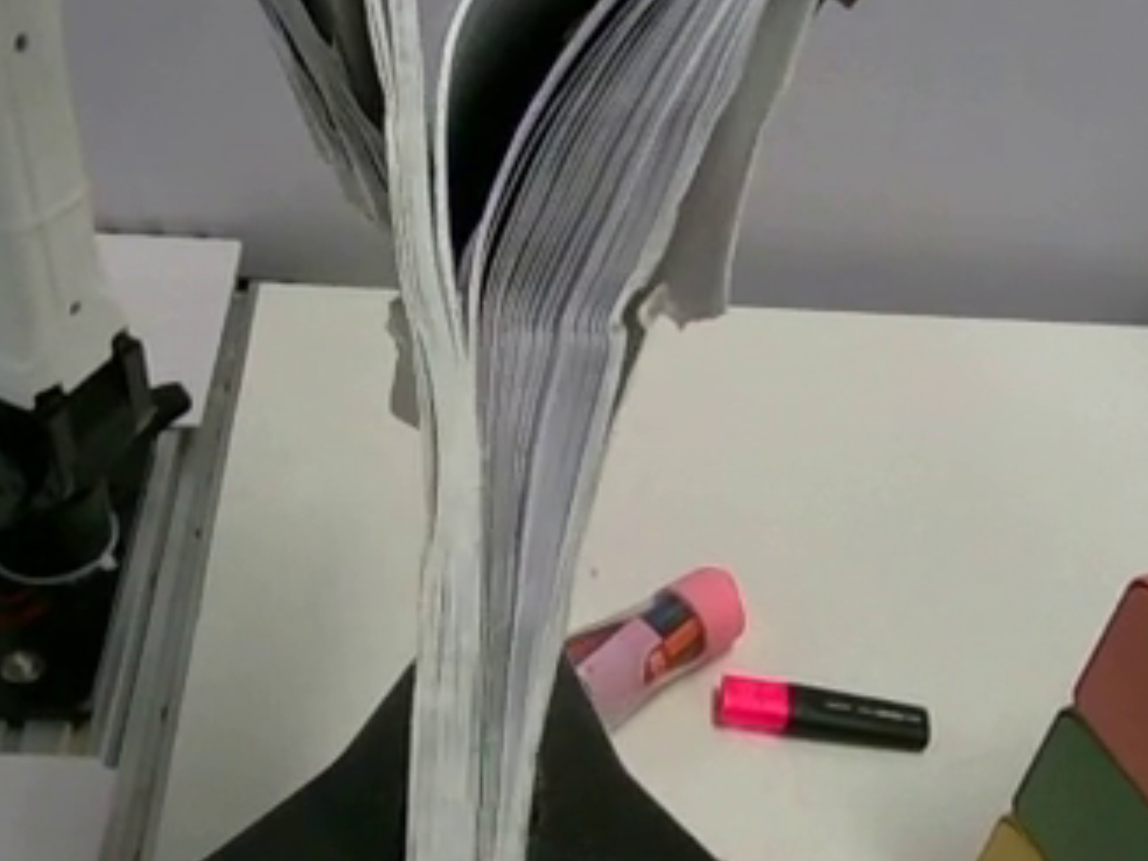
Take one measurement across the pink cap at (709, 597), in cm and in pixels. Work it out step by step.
Real size ≈ 4.3 cm
Edges: (696, 569), (732, 645)
Size in the image = √((732 - 696)² + (645 - 569)²) = 84 px
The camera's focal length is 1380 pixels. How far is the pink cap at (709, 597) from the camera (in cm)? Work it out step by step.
Distance from the camera = focal length × real size / size in the image = 1380 × 4.3 / 84 = 70.6 cm
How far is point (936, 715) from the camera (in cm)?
70.4
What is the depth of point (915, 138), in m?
0.911
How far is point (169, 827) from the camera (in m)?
0.619
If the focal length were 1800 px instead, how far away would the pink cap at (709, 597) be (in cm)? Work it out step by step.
Distance from the camera = focal length × real size / size in the image = 1800 × 4.3 / 84 = 92.1 cm
